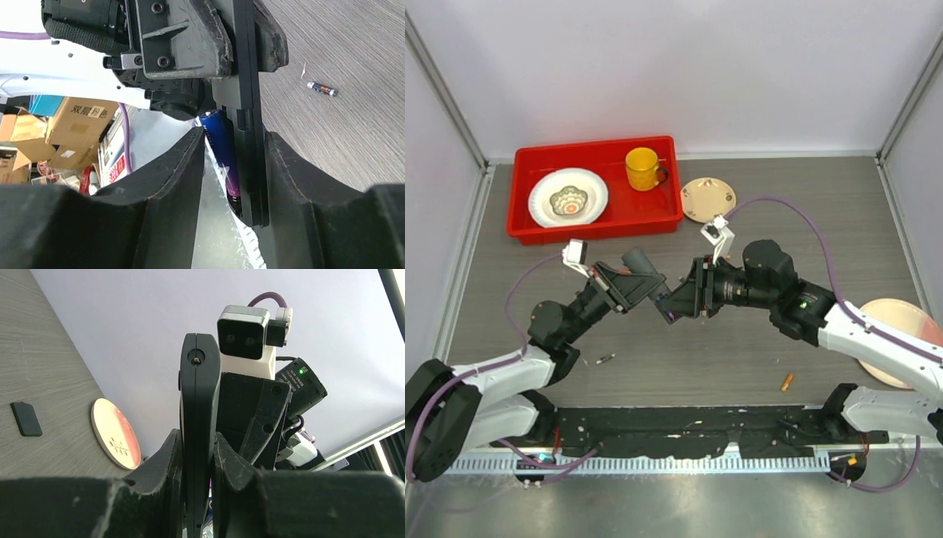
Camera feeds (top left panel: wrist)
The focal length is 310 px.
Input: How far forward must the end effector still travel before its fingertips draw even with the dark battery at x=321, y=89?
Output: 17.4 centimetres.
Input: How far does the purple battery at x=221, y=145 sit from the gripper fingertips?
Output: 1.2 centimetres.
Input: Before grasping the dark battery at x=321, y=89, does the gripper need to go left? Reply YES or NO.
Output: NO.
